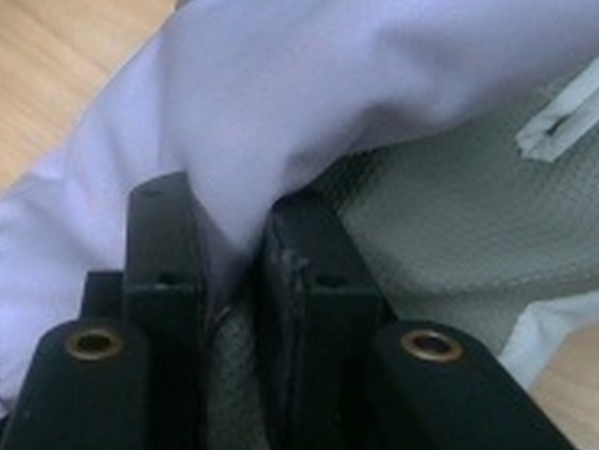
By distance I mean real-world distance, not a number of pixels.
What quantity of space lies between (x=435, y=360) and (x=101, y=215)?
10.1cm

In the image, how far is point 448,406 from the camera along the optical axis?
0.067m

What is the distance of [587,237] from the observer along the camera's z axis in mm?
119

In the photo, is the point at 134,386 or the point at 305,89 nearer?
the point at 134,386

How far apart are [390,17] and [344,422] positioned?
0.048m

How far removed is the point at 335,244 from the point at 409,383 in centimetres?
2.3

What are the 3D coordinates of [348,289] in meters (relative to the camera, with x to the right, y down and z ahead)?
(0.005, 0.007, 0.078)

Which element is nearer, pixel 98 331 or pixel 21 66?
pixel 98 331

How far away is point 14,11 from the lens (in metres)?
0.233

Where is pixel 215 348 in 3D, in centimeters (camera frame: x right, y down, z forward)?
(-1.2, 1.7, 9.8)

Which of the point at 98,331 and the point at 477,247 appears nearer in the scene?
the point at 98,331

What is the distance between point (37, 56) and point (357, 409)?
0.190m

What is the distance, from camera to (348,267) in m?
0.082

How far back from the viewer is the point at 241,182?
0.320 ft

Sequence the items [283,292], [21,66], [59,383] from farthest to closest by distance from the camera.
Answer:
1. [21,66]
2. [283,292]
3. [59,383]

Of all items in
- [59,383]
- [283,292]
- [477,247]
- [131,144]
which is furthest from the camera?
[131,144]

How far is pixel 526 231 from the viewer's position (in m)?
0.122

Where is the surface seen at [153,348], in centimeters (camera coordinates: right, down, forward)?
(-1.6, 1.3, 7.5)

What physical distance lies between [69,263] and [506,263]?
0.294 ft

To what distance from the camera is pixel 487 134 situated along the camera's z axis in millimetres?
121

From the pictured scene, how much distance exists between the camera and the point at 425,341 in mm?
78

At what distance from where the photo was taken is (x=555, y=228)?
121 mm
